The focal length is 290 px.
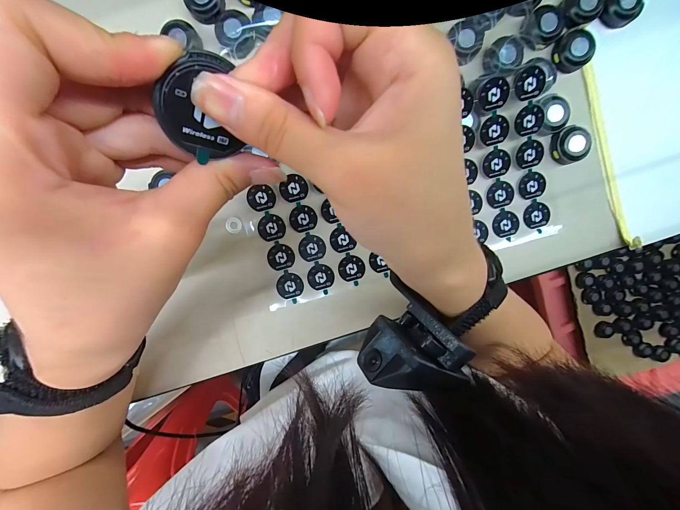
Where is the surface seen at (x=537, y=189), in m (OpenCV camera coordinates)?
(0.175, -0.058, 0.256)

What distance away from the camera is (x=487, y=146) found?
0.246 metres

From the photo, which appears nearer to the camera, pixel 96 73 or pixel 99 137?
pixel 96 73

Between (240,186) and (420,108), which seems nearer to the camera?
(420,108)

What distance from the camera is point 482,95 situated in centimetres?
22.8

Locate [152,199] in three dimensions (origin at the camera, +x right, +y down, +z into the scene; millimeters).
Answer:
(-58, -17, 90)

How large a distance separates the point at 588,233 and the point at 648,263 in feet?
1.372

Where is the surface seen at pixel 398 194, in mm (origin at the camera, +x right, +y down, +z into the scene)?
(18, -19, 88)

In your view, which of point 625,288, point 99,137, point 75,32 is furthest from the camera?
point 625,288

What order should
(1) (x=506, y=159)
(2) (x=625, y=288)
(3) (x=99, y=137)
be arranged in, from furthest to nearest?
(2) (x=625, y=288) > (1) (x=506, y=159) > (3) (x=99, y=137)

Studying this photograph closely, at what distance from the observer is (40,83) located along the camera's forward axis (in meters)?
0.064

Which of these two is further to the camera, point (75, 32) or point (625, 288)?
point (625, 288)

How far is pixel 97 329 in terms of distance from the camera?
0.091 m

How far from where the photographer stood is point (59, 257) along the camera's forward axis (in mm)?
75

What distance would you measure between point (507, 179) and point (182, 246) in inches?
10.36

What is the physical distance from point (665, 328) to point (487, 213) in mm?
549

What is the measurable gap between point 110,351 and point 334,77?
12.1cm

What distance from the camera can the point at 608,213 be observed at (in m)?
0.263

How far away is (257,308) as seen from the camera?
26.6cm

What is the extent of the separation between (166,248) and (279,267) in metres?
0.168

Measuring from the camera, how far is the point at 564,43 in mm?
239

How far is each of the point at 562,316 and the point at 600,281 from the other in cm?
8.8

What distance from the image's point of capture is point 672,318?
1.717 ft
